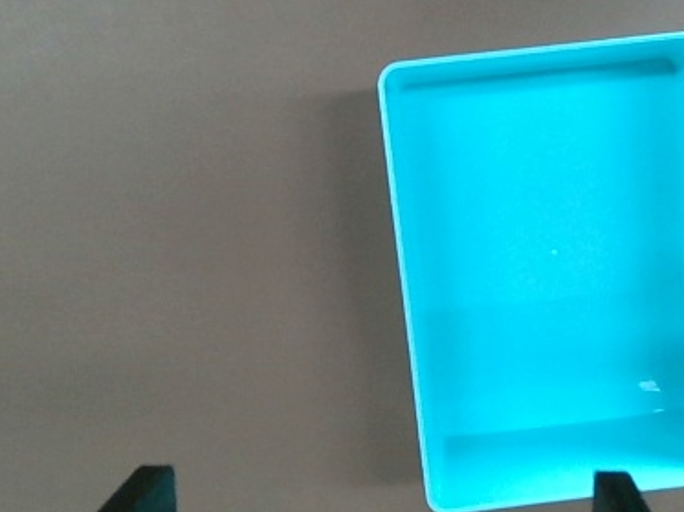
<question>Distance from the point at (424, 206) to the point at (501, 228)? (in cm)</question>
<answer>I get 6.5cm.</answer>
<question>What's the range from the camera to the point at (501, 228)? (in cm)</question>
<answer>The depth is 56.8cm.</answer>
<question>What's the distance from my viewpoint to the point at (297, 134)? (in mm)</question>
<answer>569mm, roughly.</answer>
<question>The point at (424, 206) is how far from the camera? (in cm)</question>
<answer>57.1cm.</answer>
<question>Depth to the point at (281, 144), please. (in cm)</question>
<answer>Around 57.2cm.</answer>
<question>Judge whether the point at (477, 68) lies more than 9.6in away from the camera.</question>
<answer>Yes.</answer>
